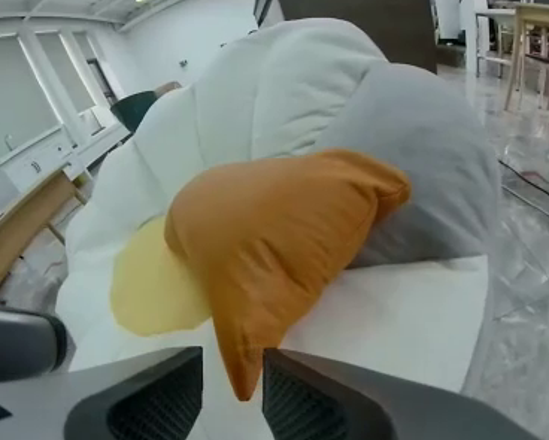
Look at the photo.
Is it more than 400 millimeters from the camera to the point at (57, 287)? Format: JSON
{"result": true}
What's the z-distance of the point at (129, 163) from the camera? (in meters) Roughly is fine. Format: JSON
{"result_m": 0.55}
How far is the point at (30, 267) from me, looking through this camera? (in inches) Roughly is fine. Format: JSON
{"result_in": 38}
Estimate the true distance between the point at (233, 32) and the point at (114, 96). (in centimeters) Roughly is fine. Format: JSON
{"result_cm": 309}
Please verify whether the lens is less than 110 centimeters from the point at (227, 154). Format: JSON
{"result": true}
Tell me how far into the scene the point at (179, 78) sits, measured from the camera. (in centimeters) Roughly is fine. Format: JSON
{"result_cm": 489}
